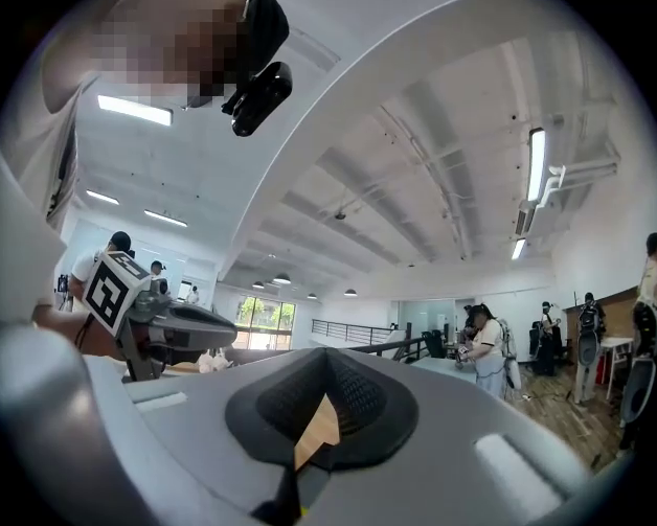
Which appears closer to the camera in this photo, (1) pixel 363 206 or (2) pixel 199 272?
(1) pixel 363 206

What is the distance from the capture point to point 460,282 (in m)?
4.51

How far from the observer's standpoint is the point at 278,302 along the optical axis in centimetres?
727.7

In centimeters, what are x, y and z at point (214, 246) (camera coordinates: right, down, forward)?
(-363.4, -55.4, 442.1)

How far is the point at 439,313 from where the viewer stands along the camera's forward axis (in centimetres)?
533.9

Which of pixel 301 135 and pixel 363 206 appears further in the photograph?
pixel 363 206

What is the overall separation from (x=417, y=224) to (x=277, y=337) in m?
7.41

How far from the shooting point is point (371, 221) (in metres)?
3.97

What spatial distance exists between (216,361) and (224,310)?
7.33 m

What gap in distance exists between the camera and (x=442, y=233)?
3.75 meters

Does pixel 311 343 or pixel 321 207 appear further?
pixel 311 343

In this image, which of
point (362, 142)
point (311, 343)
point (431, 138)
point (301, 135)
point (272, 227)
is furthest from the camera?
point (311, 343)

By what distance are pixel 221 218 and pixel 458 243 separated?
7210mm

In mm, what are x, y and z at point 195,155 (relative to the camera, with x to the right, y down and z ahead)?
(-2657, -2183, 2242)

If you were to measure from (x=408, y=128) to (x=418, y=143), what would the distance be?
0.877 ft

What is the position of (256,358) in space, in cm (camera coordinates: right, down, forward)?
(-44.8, 59.5, 84.7)

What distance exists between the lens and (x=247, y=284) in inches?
270.35

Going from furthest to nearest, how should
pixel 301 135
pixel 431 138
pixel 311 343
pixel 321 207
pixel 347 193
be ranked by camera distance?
pixel 311 343 → pixel 321 207 → pixel 347 193 → pixel 431 138 → pixel 301 135

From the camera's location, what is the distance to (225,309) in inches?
246.59

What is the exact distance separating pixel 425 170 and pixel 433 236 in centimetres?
253.8

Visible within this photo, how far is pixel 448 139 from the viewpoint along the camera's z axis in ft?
5.04

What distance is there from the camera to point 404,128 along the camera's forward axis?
1511 millimetres

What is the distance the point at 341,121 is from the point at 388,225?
371.1 centimetres
